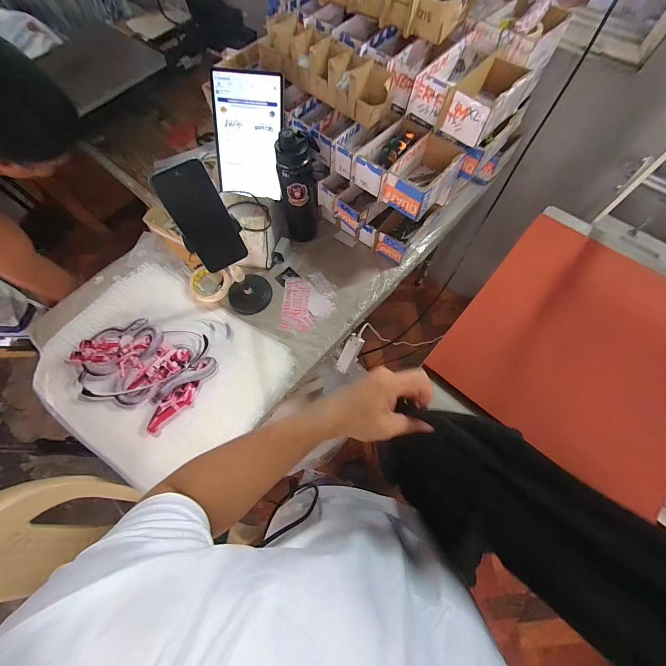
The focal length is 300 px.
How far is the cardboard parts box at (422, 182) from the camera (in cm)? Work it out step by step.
Edges: (451, 141), (394, 209)
True span across the line of sight ≈ 18.7 cm
Apparent span = √((451 − 394)² + (209 − 141)²) = 89 px
Depth = focal length × true span ÷ apparent span = 300 × 18.7 ÷ 89 = 63.0 cm
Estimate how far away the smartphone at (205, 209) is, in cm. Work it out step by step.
Edges: (172, 166), (229, 266)
True span across the line of sight ≈ 17.7 cm
Apparent span = √((229 − 172)² + (266 − 166)²) = 115 px
Depth = focal length × true span ÷ apparent span = 300 × 17.7 ÷ 115 = 46.2 cm
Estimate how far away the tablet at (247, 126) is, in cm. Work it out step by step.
Edges: (248, 70), (248, 195)
True span across the line of sight ≈ 28.5 cm
Apparent span = 195 − 70 = 125 px
Depth = focal length × true span ÷ apparent span = 300 × 28.5 ÷ 125 = 68.4 cm
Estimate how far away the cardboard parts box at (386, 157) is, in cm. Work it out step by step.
Edges: (410, 119), (358, 187)
True span across the line of sight ≈ 18.3 cm
Apparent span = √((410 − 358)² + (187 − 119)²) = 86 px
Depth = focal length × true span ÷ apparent span = 300 × 18.3 ÷ 86 = 63.8 cm
